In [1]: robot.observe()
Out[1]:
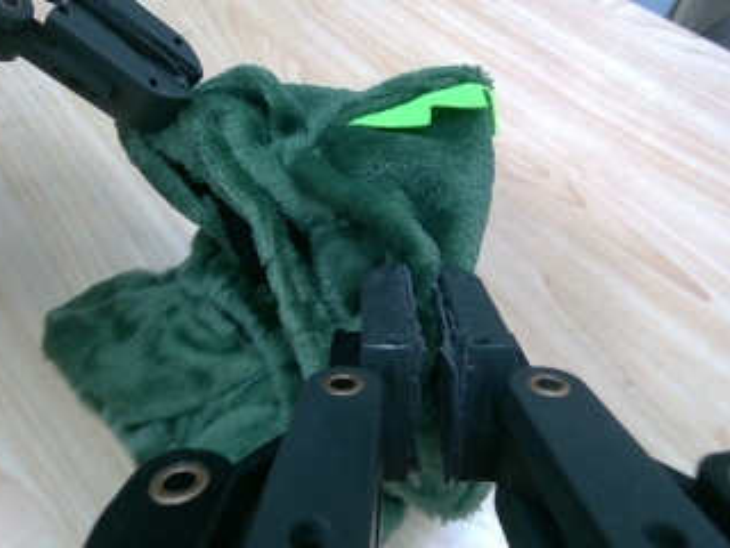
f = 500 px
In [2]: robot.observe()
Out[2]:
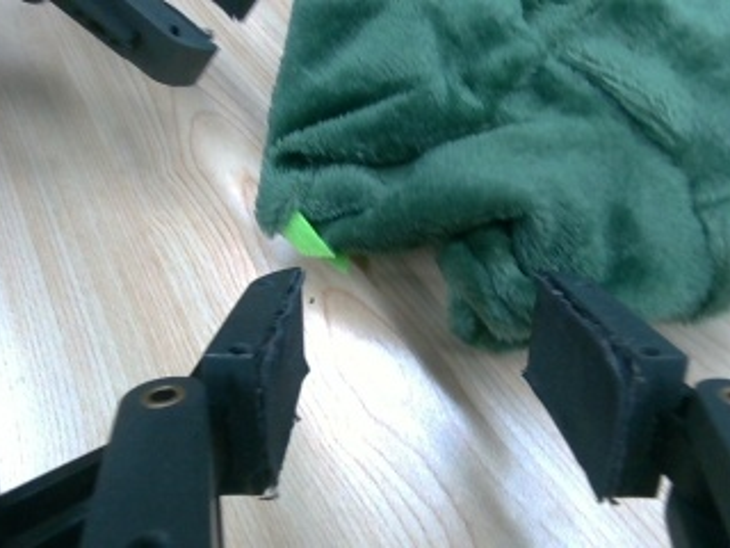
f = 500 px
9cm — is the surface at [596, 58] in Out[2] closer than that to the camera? no
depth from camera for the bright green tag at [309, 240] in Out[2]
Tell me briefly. The camera is 13.8cm from the bright green tag at [309, 240] in Out[2].
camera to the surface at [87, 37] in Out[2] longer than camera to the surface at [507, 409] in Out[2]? yes
